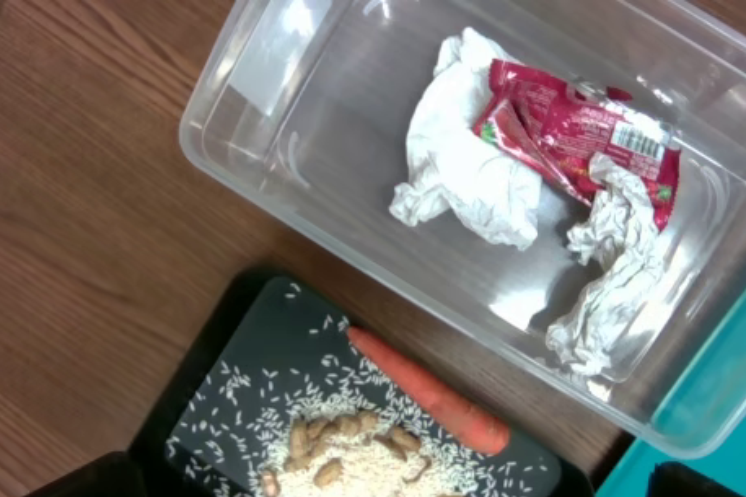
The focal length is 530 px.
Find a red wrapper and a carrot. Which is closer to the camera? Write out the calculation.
Red wrapper: at (551, 123), depth ~ 30.8 cm
Carrot: at (471, 424), depth ~ 34.4 cm
Depths: 30.8 < 34.4
Closer: red wrapper
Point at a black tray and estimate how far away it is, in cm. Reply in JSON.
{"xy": [272, 331], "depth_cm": 37.3}
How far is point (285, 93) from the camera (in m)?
0.339
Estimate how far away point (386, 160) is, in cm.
36.0
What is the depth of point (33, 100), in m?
0.377
